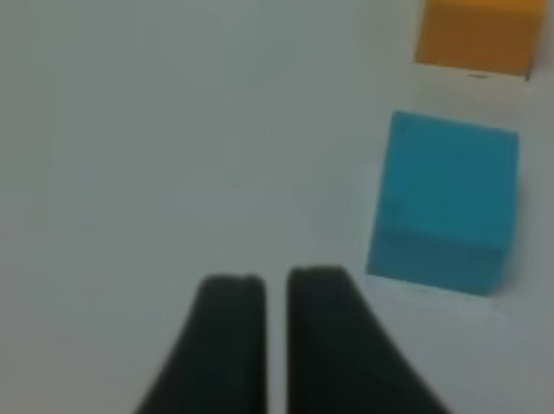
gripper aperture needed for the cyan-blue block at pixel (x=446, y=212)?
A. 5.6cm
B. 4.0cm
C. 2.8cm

B.

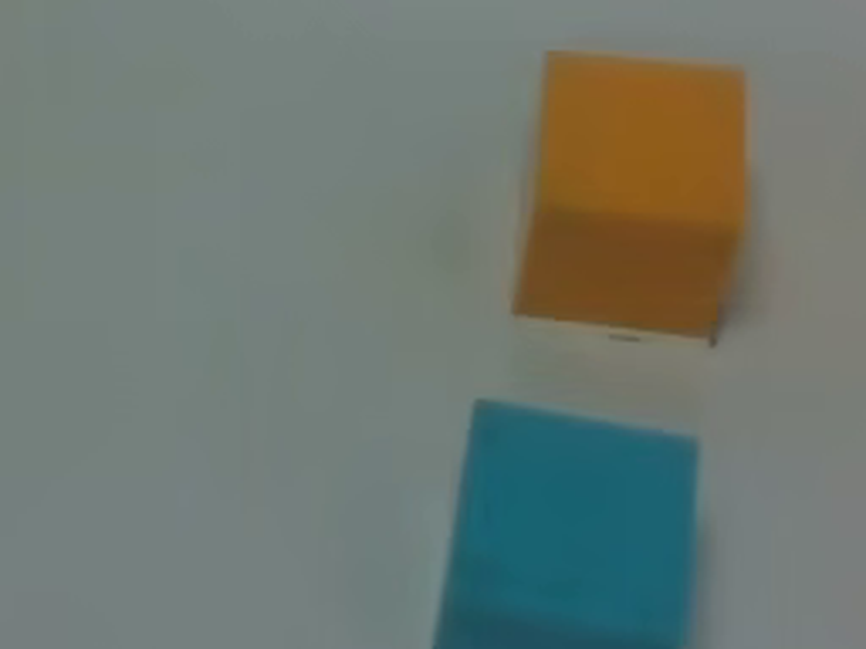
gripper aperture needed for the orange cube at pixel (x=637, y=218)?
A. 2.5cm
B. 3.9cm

B.

